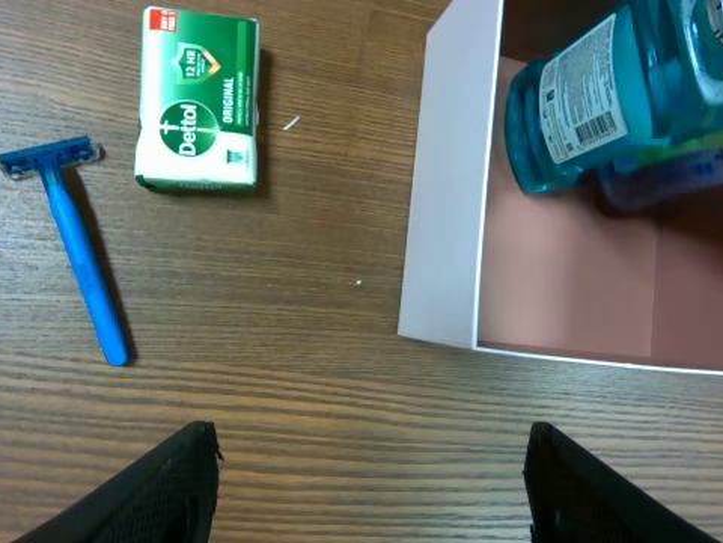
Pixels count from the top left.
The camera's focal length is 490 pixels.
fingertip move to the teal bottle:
119 millimeters right, 50 millimeters up, 161 millimeters forward.
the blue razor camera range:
231 millimeters.
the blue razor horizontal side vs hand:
Left.
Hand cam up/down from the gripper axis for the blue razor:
Up.
